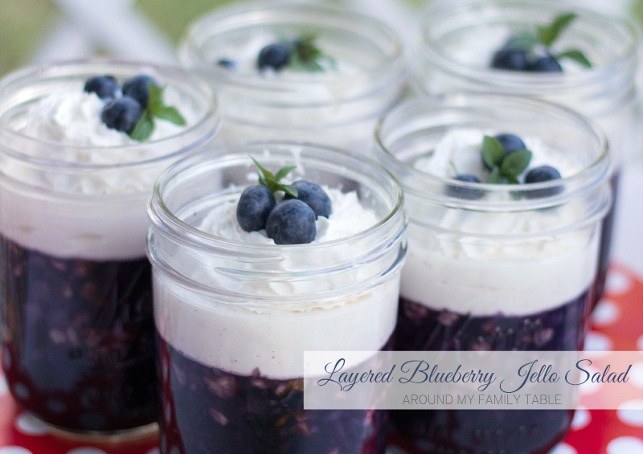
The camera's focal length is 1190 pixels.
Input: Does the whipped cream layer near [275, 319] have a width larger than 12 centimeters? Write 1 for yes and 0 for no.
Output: 0
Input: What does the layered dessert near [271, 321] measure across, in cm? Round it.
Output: About 8 centimeters
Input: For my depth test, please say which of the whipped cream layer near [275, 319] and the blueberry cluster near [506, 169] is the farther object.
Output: The blueberry cluster
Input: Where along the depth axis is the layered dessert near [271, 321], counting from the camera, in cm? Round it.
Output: About 37 centimeters
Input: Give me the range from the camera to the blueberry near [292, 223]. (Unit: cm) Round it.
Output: About 37 centimeters
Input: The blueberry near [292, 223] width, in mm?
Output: About 15 millimeters
